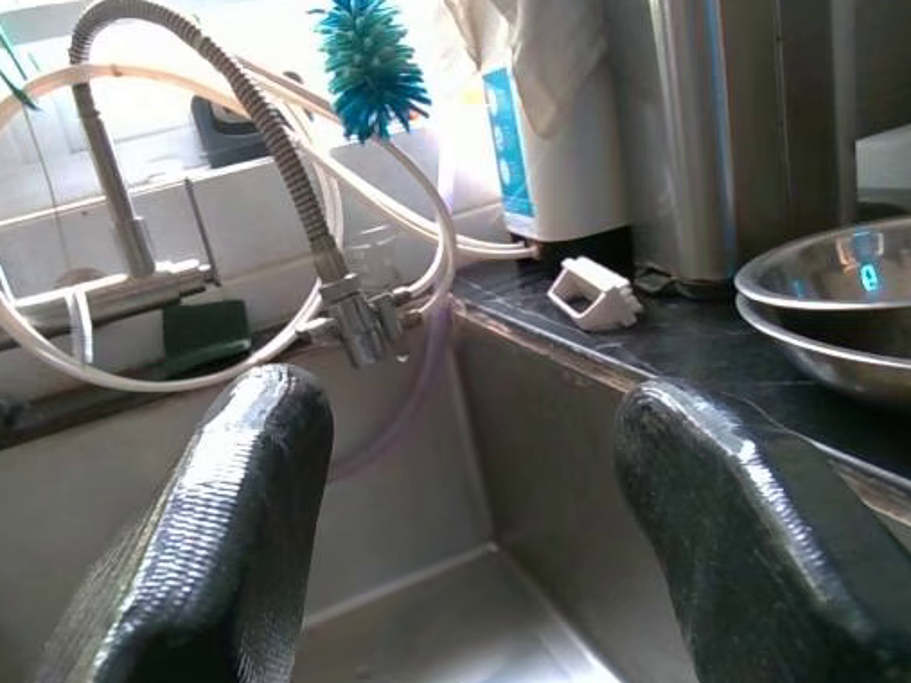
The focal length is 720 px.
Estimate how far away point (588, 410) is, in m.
0.385
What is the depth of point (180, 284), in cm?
50.9
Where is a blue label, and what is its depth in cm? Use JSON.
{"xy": [498, 92], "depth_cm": 51.3}
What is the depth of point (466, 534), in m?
0.624
